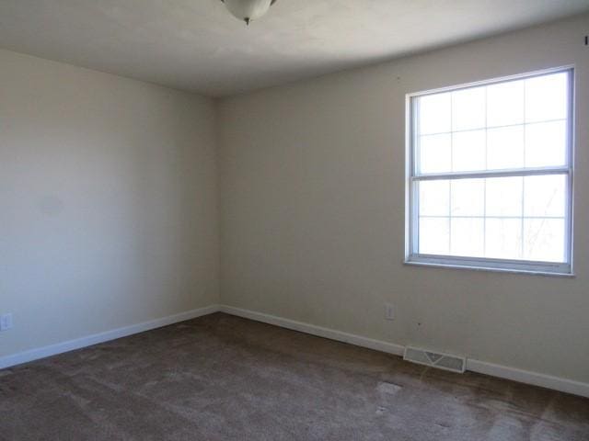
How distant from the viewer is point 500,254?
3182mm

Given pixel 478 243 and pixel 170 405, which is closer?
pixel 170 405

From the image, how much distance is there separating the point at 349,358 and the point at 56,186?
2.89m

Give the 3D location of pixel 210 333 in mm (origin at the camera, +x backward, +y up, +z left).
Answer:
(-4172, -1126, 834)

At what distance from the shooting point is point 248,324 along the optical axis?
4.49 m

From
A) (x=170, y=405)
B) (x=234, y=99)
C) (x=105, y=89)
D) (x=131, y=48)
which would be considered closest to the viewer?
(x=170, y=405)

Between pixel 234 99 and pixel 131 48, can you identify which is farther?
pixel 234 99

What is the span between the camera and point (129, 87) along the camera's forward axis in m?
4.12

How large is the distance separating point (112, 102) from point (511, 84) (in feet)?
11.3

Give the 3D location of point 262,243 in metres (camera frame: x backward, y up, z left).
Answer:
(-4.60, -0.26, 0.35)

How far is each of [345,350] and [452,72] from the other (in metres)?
2.46

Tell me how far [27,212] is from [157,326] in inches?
66.3

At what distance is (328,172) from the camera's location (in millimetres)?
4004

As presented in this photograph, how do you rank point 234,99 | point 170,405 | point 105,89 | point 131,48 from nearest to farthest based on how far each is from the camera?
point 170,405 → point 131,48 → point 105,89 → point 234,99

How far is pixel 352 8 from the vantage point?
2621 millimetres

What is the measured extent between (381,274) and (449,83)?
166 centimetres

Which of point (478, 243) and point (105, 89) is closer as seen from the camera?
point (478, 243)

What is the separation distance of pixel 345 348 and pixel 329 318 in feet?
1.24

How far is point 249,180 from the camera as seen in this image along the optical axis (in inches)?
185

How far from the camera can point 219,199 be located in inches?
197

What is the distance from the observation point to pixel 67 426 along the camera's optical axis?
8.05 ft

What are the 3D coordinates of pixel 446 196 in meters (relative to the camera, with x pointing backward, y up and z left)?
(-3.43, 0.20, -1.24)

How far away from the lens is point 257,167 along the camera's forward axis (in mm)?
4609
